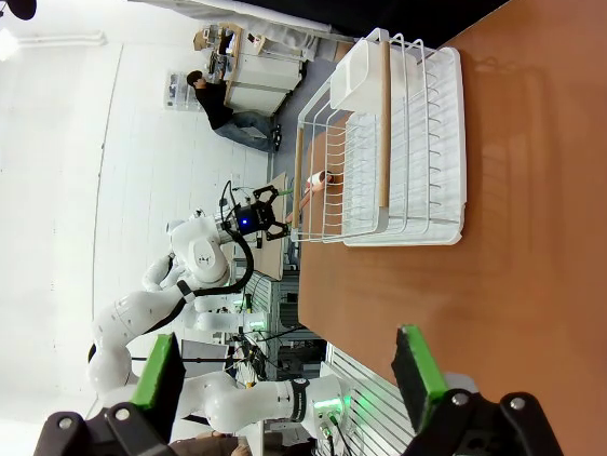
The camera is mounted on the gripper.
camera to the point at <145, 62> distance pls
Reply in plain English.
Estimated at 3.76 metres.
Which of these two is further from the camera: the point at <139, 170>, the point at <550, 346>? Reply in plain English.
The point at <139, 170> sits farther back.
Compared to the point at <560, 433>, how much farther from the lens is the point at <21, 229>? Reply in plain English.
by 2.92 metres
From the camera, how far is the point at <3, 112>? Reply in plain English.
Looks like 3.18 metres.
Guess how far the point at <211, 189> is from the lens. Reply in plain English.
I'd estimate 3.97 metres.
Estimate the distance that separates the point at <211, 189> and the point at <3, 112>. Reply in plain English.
The distance is about 2.52 metres.
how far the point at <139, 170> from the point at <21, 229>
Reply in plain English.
Close to 1.41 metres.
